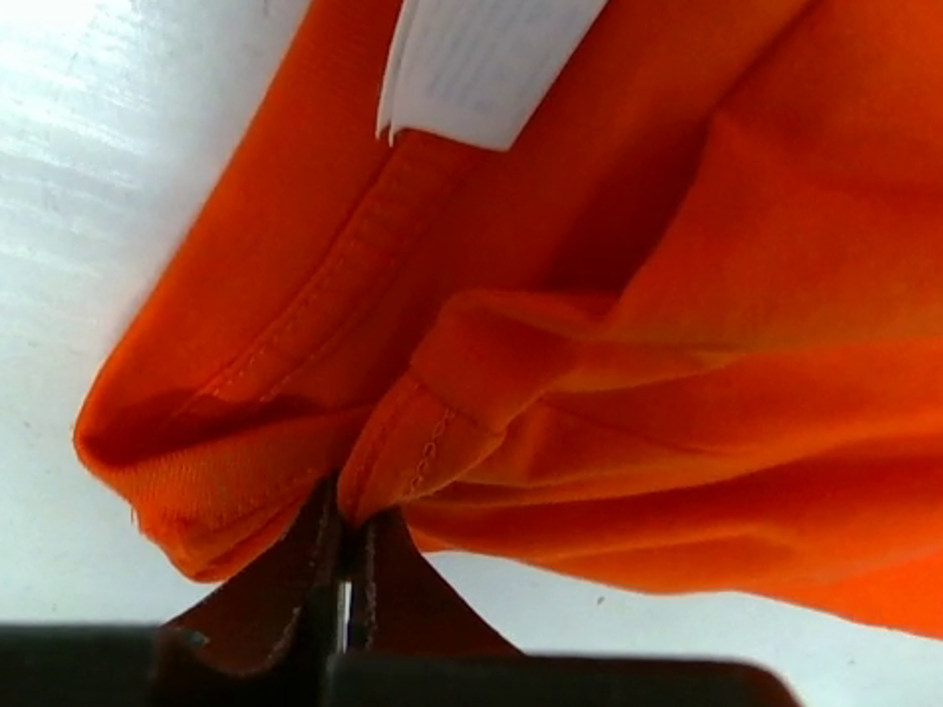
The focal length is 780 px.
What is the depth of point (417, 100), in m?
0.097
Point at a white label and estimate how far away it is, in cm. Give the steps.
Location: (497, 14)
Edge pixels: (401, 7), (562, 65)
Size in the image = sqrt((562 - 401)**2 + (65 - 7)**2) = 171 px
Physical size ~ 2.1 cm
Depth = focal length * physical size / size in the image = 780 * 2.1 / 171 = 9.6 cm
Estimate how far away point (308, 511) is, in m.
0.125
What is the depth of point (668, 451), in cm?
13.7
